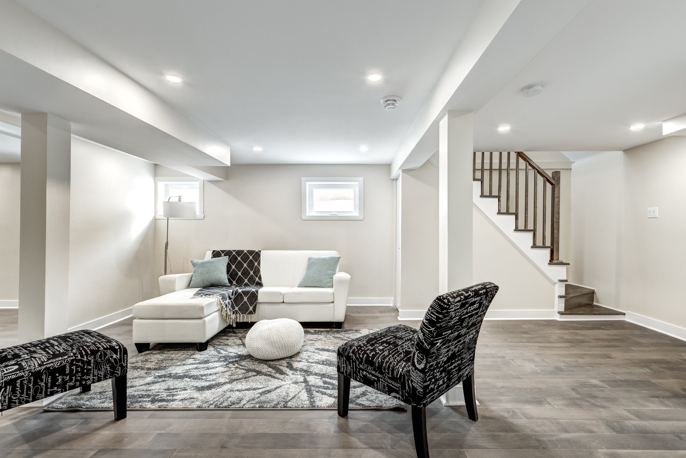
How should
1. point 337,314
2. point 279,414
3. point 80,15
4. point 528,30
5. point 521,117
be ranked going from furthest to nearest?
point 337,314, point 521,117, point 279,414, point 80,15, point 528,30

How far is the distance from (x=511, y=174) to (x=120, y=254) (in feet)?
19.7

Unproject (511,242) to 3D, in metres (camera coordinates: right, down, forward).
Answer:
(2.38, 0.19, 4.52)

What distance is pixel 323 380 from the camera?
259cm

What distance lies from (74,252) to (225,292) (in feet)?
5.99

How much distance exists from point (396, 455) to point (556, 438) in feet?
3.15

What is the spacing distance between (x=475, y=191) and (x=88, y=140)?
5.15m

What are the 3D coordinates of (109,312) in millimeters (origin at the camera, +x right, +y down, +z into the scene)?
(-3147, 1120, 4320)

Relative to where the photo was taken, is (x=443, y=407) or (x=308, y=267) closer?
(x=443, y=407)

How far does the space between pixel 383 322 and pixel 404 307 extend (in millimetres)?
446

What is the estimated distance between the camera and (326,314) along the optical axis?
162 inches

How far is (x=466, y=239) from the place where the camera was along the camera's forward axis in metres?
2.30

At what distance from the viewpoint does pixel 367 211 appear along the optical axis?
5395mm

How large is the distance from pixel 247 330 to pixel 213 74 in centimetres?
296

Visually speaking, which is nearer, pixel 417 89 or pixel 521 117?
pixel 417 89

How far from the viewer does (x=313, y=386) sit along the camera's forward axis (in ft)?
8.16

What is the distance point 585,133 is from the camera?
11.6 feet

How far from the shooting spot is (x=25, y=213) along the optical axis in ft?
7.67

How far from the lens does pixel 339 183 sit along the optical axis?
544 cm

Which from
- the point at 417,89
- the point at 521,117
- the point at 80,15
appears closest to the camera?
the point at 80,15

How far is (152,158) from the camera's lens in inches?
150

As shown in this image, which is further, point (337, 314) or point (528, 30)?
point (337, 314)

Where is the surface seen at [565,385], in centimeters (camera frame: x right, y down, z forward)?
(175, 123, 252)
